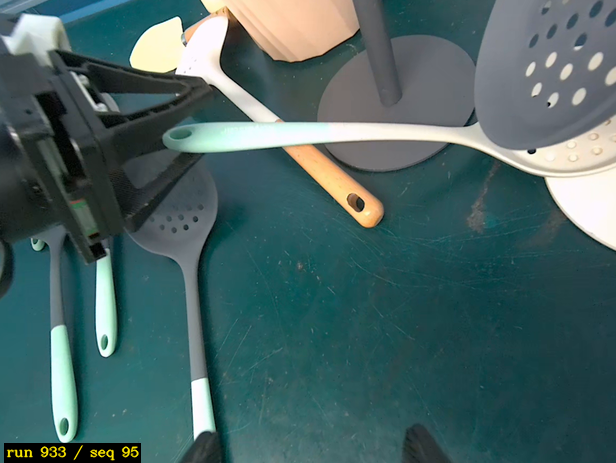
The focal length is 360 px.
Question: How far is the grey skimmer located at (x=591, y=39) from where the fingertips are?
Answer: 16.7 cm

